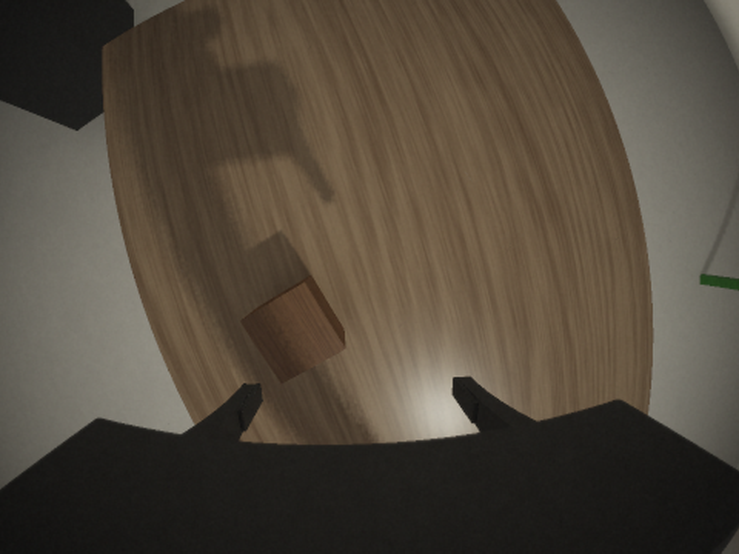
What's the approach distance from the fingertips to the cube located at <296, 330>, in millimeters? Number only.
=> 88
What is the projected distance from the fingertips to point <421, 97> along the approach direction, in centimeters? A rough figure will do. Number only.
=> 15
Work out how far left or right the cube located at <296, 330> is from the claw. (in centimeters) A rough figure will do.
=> 4 to the left
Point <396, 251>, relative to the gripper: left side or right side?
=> right
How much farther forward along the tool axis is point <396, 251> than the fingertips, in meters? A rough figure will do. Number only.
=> 0.15
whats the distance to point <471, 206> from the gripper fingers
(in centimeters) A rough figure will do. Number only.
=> 21
